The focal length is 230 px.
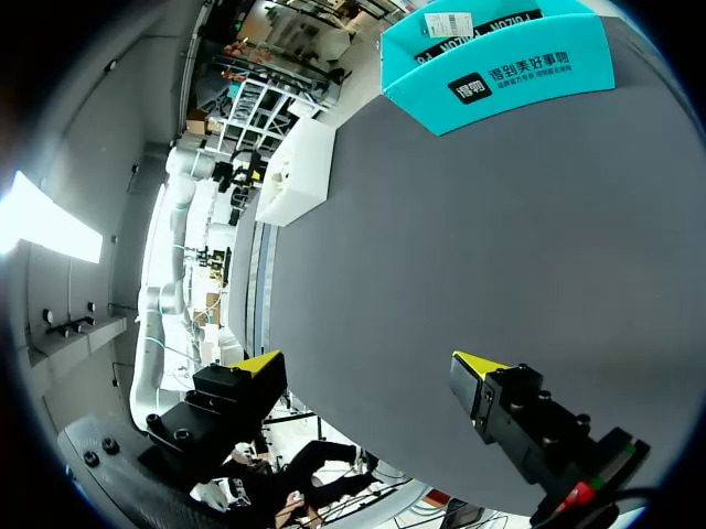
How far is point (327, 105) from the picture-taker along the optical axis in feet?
8.952

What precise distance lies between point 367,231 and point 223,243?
408.9 centimetres

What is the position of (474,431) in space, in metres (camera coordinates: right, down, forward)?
(0.165, 0.250, 0.269)

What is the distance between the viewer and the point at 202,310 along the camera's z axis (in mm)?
3606

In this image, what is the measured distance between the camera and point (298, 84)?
7.931 feet

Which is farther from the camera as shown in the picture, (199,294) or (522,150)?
(199,294)

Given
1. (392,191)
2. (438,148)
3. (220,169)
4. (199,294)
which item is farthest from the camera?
(199,294)

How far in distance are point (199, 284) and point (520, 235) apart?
15.724 ft

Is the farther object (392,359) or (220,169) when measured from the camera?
(220,169)

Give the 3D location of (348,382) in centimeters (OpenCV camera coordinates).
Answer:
(-5.0, 27.3, 51.8)

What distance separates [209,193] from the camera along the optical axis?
3771 mm

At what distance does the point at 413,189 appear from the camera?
434mm

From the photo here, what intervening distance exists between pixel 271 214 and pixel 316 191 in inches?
9.41

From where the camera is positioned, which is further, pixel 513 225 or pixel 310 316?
pixel 310 316

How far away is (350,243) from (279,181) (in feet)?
1.870

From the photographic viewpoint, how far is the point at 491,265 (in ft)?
0.990

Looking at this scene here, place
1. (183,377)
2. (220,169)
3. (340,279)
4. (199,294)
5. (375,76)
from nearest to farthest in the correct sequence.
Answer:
(340,279), (220,169), (183,377), (375,76), (199,294)

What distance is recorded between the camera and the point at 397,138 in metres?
0.483

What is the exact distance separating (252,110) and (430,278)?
4.064 meters

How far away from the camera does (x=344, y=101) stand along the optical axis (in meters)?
2.500

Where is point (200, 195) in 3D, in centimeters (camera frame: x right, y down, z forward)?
(-347.5, -156.5, 366.5)

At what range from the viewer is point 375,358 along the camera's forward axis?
0.459 m

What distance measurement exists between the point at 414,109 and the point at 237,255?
2234mm
